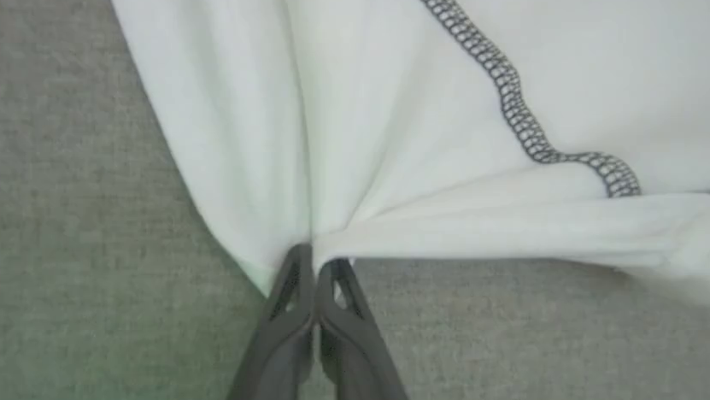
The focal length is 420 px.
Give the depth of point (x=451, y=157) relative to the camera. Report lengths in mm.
About 126 mm.

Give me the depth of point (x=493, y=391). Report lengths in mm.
About 113 mm.

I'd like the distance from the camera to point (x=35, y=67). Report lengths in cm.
About 8.6 cm.

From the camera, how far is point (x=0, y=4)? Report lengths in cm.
About 8.5 cm.

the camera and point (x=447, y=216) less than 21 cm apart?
Yes.

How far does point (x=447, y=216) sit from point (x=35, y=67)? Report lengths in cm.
About 10.7 cm.

